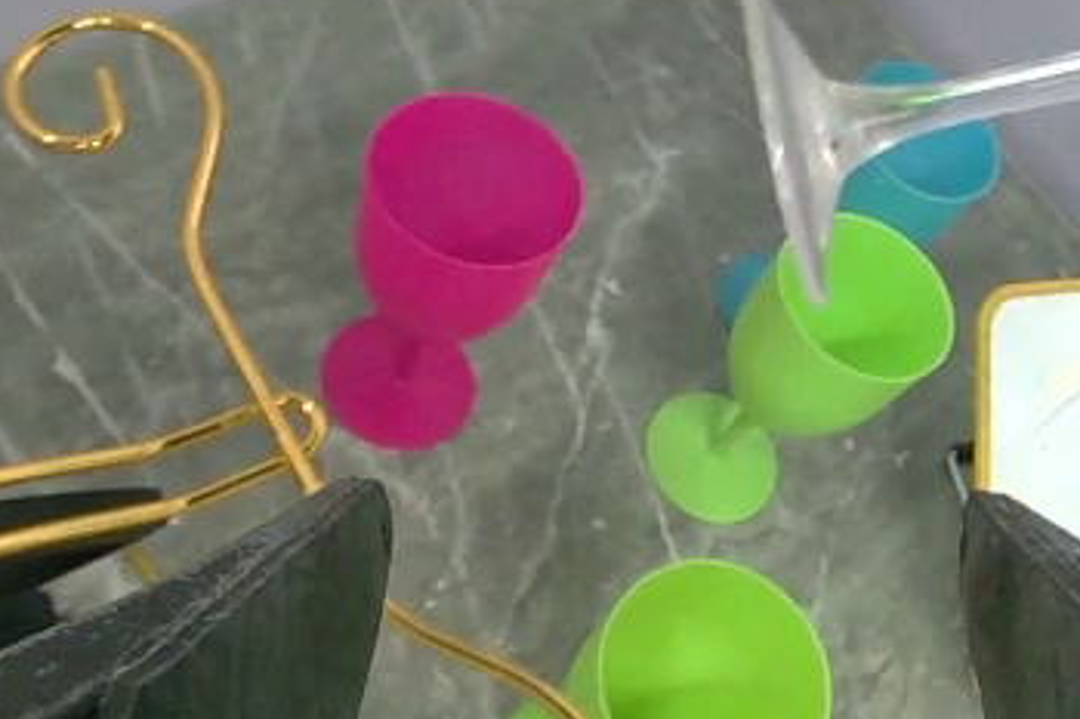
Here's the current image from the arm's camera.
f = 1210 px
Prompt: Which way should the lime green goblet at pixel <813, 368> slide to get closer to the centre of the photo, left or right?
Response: Left.

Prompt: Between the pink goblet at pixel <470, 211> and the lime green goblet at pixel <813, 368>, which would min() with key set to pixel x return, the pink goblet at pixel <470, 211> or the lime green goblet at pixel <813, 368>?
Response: The pink goblet.

